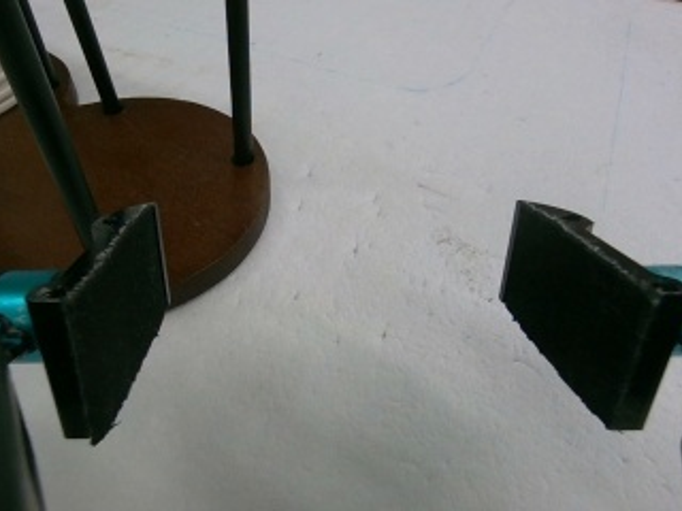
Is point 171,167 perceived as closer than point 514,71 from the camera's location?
Yes

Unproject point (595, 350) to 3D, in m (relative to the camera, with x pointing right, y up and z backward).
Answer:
(0.042, -0.016, -0.080)

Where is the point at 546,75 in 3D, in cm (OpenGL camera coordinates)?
(10.6, 9.4, -25.0)

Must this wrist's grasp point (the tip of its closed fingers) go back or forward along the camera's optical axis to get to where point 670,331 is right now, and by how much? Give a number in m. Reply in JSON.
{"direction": "back", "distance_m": 0.042}

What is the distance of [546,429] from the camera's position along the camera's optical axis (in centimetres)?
12.6

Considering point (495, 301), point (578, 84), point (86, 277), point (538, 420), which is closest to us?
point (86, 277)

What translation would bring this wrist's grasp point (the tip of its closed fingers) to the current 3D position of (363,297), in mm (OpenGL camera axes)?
(9, -7, -34)

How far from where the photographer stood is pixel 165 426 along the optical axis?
0.114 metres

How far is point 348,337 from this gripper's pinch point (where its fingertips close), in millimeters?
30

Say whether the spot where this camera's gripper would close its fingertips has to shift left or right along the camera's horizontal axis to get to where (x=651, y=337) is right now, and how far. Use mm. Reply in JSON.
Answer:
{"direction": "right", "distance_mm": 46}

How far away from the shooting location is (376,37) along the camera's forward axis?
0.866 feet

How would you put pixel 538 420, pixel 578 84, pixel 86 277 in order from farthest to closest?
pixel 578 84 → pixel 538 420 → pixel 86 277

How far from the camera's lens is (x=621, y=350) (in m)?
0.075

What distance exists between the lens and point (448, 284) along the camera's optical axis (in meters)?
0.154

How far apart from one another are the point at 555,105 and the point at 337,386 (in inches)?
7.17

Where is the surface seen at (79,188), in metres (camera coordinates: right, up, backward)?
(-0.059, 0.015, -0.099)

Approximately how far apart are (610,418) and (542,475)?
49 millimetres

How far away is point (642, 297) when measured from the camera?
2.78 inches

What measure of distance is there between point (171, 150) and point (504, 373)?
0.134m

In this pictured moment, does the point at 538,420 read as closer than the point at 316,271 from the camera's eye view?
Yes

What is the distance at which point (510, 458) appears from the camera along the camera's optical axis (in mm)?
120

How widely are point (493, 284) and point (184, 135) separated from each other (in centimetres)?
12.4

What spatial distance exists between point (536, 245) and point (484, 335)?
55 mm

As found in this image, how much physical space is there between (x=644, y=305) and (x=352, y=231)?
104 millimetres

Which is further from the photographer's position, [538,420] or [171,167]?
[171,167]

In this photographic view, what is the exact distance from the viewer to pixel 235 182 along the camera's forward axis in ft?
0.521

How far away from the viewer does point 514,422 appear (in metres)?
0.126
